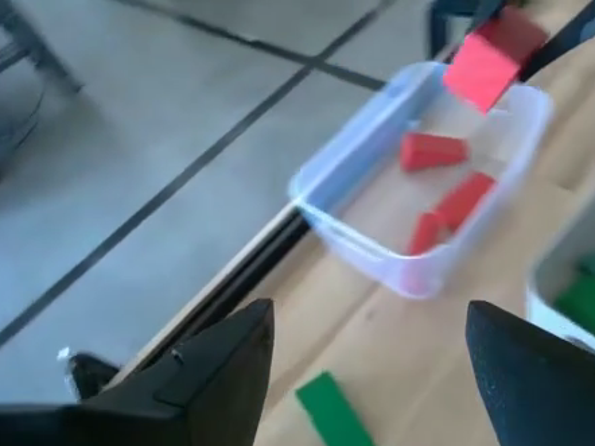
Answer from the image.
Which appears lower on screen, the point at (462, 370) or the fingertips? the point at (462, 370)
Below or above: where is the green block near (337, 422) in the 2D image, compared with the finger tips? below
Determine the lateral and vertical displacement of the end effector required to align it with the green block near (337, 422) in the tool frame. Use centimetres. 1.2 to the left; 17.8 down
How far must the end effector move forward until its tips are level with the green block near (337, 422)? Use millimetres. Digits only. 163
